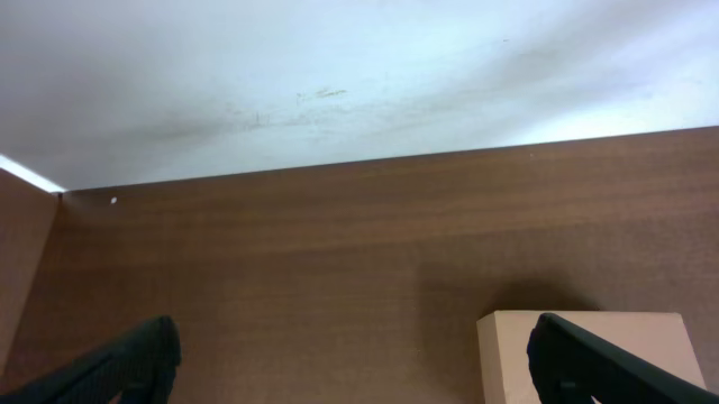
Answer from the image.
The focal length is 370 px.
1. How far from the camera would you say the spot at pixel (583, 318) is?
0.397 m, roughly.
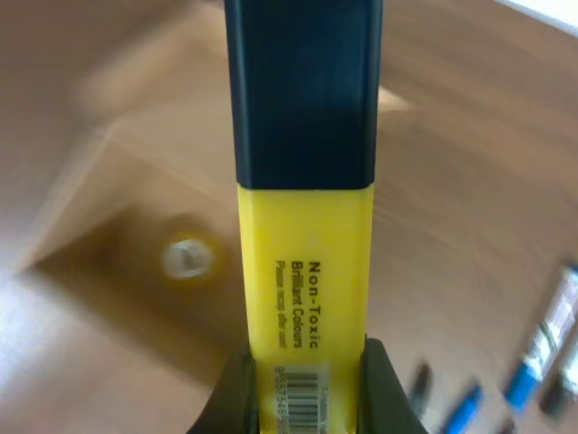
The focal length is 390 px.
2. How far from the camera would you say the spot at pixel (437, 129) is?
0.375 m, roughly.
